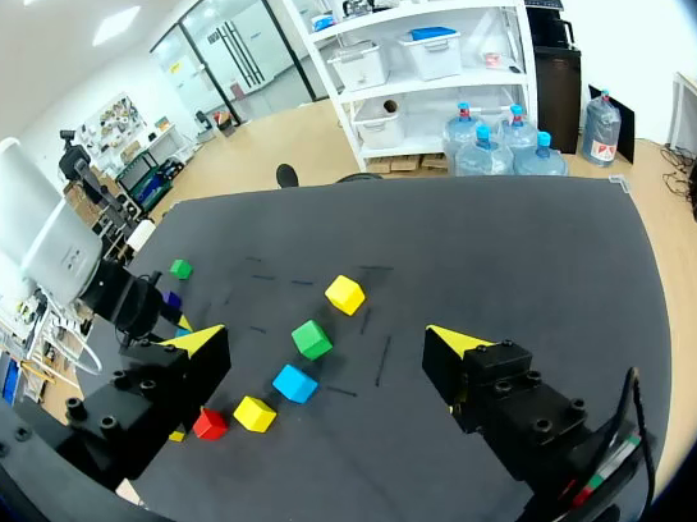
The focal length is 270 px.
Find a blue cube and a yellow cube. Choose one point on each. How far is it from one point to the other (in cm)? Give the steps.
Blue cube: pixel (292, 381), depth ≈ 24.7 cm
Yellow cube: pixel (345, 294), depth ≈ 29.8 cm
Offset in the image plane ≈ 10.1 cm
Depth offset = 29.8 − 24.7 = 5.1 cm
Distance = √(offset in the image plane² + depth offset²) = √(10.1² + 5.1²) = 11.3 cm
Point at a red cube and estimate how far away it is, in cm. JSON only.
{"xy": [209, 426], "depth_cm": 23.2}
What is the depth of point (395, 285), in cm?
31.7
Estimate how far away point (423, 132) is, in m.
1.553
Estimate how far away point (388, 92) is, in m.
1.299
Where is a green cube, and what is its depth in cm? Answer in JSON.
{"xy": [311, 340], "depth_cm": 27.5}
